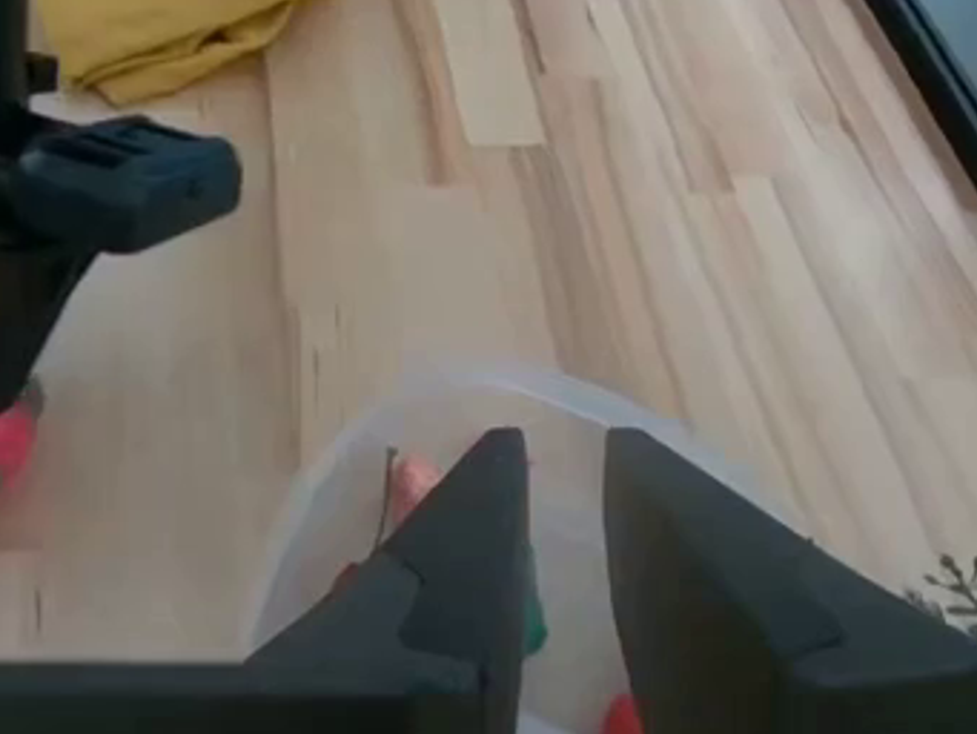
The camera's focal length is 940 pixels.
The straight-line distance between the gripper tips and the container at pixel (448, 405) is 269 millimeters.
